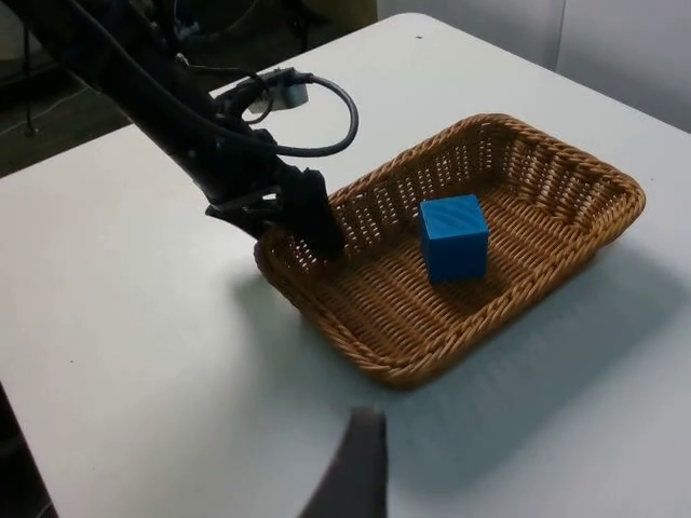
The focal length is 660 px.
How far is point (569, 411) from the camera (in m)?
0.49
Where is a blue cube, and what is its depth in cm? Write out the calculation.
Location: (455, 226)
Opposite edges: (450, 197), (460, 279)
Size in the image = sqrt((460 - 450)^2 + (279 - 197)^2) = 83 px
Actual size: about 7.1 cm
Distance from the camera = focal length * actual size / size in the image = 660 * 7.1 / 83 = 56.5 cm
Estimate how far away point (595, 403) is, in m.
0.49
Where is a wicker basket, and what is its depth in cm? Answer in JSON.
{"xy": [557, 204], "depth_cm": 62.1}
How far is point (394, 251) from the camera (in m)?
0.61
